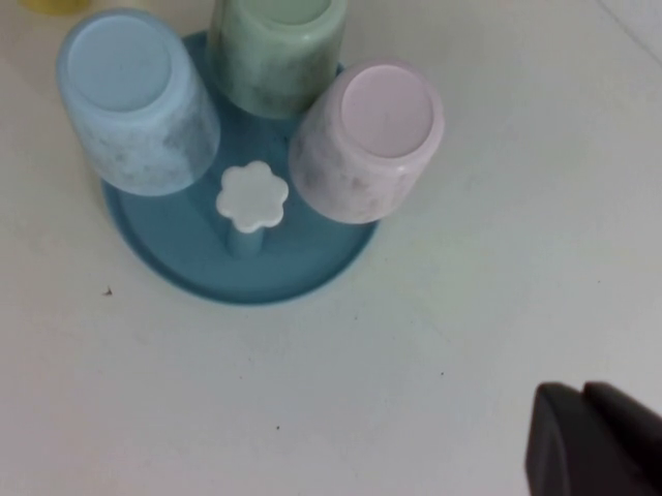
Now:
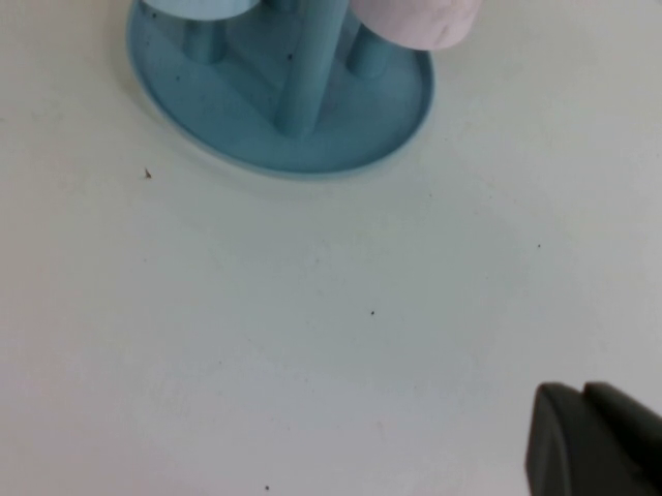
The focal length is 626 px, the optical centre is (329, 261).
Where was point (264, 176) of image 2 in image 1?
[208, 295]
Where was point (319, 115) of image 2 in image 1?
[268, 236]
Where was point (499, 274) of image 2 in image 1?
[397, 398]
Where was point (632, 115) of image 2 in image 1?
[588, 235]
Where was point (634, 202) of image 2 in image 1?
[552, 332]
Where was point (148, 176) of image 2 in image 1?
[109, 293]
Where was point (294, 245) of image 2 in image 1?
[223, 362]
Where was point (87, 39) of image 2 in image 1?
[70, 150]
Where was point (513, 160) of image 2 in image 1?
[445, 284]
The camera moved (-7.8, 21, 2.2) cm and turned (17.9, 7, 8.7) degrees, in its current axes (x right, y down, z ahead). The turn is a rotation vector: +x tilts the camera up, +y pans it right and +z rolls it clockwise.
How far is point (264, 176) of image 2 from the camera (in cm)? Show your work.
Same point in image 1: (208, 295)
Lens distortion: small
With the camera's turn undone = (208, 295) rotated by (-17.9, -7, -8.7) degrees = (137, 533)
Shift in y = 533 − 176 = 357 px
Pixels from centre = 533 − 261 = 272 px
Depth = (focal length × move down − pixels from centre × move ahead) / shift = (626 × 21 − 272 × 2.2) / 357 = (13146 − 598.4) / 357 = 12547.6 / 357 = 35.1 cm
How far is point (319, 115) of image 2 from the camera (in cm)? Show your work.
Same point in image 1: (268, 236)
Lens distortion: small
With the camera's turn undone = (268, 236) rotated by (-17.9, -7, -8.7) degrees = (197, 453)
Shift in y = 453 − 115 = 338 px
Pixels from centre = 453 − 261 = 192 px
Depth = (focal length × move down − pixels from centre × move ahead) / shift = (626 × 21 − 192 × 2.2) / 338 = (13146 − 422.4) / 338 = 12723.6 / 338 = 37.6 cm
